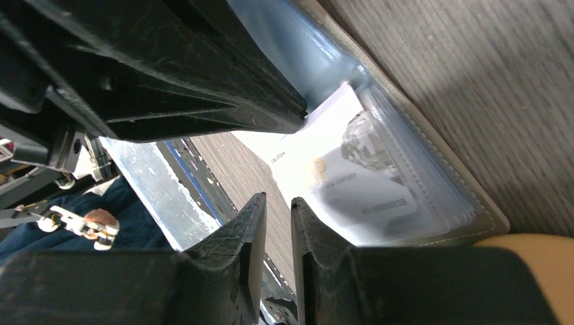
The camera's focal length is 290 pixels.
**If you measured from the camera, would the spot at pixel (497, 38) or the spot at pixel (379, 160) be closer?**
spot at pixel (497, 38)

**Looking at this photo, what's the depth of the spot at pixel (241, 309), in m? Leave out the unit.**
0.071

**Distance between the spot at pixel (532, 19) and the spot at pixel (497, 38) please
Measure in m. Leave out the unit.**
0.008

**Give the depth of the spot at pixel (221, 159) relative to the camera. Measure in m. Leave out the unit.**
0.258

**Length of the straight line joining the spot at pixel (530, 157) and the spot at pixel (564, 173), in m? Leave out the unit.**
0.009

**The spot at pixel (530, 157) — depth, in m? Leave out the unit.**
0.087

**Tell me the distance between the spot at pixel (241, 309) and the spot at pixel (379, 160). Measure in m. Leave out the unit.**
0.077

